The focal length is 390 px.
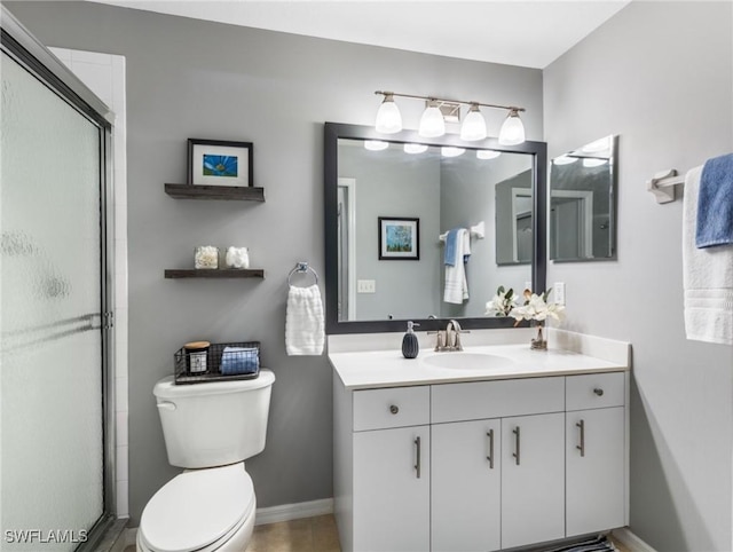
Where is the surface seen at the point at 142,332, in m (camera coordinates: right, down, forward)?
(-1.00, 0.25, 1.73)

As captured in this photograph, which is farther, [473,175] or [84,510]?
[473,175]

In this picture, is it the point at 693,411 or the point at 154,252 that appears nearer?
the point at 693,411

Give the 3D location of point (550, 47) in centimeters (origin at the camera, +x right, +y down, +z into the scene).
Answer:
(95, -118, 200)

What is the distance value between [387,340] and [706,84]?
1607 millimetres

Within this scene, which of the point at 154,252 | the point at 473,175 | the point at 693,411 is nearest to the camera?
the point at 693,411

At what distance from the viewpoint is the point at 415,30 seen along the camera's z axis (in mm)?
1865

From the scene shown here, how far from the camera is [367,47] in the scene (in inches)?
77.4

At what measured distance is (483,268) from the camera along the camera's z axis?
2115 mm

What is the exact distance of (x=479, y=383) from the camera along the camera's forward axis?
1.51 metres

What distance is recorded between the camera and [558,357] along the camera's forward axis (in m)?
1.83

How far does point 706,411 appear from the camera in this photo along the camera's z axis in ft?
4.52

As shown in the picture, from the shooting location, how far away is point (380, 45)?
1.98 m

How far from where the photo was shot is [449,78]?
2.08 metres

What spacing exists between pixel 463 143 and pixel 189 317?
163 cm

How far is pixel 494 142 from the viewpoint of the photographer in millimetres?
2131

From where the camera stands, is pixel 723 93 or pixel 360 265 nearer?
pixel 723 93

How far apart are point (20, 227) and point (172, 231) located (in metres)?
0.61

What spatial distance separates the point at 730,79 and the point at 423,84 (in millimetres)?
1237

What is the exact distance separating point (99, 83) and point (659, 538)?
3017 mm

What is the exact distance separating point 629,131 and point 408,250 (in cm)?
110

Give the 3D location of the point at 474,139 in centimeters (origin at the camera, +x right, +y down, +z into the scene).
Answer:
(57, -72, 203)

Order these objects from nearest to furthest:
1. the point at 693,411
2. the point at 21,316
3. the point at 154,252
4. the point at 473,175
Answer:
the point at 21,316 → the point at 693,411 → the point at 154,252 → the point at 473,175
